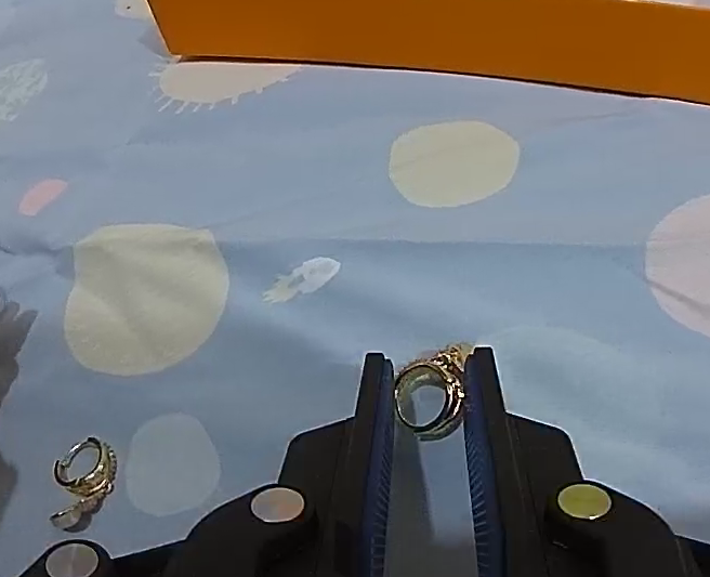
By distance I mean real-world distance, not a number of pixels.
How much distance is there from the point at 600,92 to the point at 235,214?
0.110 metres

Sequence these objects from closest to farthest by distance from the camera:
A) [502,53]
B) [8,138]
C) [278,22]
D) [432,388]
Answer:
1. [432,388]
2. [502,53]
3. [278,22]
4. [8,138]

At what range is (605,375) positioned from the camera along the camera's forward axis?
0.132 metres

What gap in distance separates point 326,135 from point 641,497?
13.1cm

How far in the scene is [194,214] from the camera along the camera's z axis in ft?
0.614

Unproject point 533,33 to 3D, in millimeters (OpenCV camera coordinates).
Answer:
(49, -70, 172)

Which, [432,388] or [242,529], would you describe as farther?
[432,388]

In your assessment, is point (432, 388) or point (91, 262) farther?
point (91, 262)

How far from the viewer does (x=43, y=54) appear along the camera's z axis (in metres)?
0.273

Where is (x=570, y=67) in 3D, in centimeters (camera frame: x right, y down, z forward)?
(6.1, -6.2, 17.6)

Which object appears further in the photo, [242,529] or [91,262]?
[91,262]

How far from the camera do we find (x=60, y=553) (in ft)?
0.243

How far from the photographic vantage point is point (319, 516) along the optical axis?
0.085 metres

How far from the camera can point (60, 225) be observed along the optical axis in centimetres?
20.1

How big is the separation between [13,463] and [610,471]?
14.1 centimetres

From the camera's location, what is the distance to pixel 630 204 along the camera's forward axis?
15.4 centimetres

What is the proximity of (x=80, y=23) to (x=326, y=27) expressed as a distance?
0.501 feet

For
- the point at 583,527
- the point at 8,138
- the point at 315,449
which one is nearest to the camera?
the point at 583,527

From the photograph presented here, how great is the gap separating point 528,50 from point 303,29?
0.073m

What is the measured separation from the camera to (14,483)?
0.150 meters

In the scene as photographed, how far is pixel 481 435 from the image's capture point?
9.8 cm

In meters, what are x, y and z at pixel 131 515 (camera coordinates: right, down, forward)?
(-0.051, 0.051, 0.139)

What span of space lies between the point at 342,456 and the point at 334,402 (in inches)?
1.87
